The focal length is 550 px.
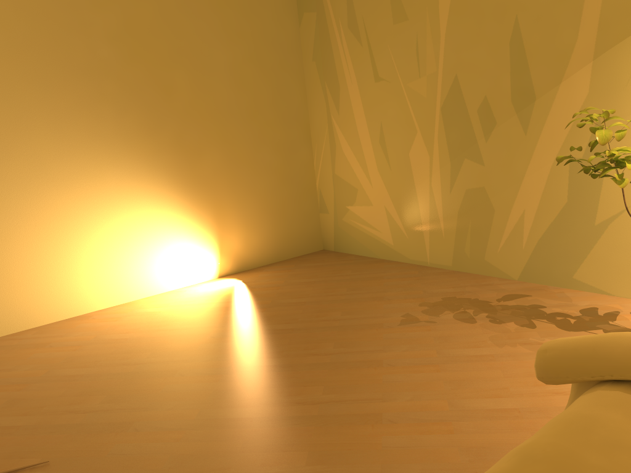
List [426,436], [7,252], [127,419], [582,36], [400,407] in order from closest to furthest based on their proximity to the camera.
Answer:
1. [426,436]
2. [400,407]
3. [127,419]
4. [582,36]
5. [7,252]

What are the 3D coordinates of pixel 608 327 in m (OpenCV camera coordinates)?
(1.13, 0.35, 2.11)

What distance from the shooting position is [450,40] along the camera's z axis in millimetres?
2850

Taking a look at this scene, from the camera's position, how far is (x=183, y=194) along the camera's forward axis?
3.38 meters

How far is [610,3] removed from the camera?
87.2 inches

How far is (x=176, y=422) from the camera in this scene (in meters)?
1.74

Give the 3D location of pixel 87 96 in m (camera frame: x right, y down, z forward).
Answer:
(-1.25, -0.77, 2.99)

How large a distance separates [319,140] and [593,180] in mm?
1939

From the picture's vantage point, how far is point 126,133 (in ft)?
10.3

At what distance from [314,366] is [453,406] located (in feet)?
1.89

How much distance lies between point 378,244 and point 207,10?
1.83 m

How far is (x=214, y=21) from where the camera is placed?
134 inches

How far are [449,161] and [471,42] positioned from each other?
2.05 feet

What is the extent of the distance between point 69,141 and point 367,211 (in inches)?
72.3

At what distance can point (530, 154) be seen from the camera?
2.62 meters

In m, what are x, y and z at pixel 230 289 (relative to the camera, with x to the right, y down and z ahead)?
(-0.50, 0.32, 3.25)

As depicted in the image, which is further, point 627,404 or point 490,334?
point 490,334

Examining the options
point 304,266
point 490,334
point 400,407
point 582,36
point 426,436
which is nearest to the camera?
point 426,436

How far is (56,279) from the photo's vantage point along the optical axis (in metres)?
2.97

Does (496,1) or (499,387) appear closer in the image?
(499,387)

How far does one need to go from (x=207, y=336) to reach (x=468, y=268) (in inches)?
58.3

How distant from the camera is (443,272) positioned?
3117 millimetres

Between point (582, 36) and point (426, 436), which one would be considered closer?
point (426, 436)
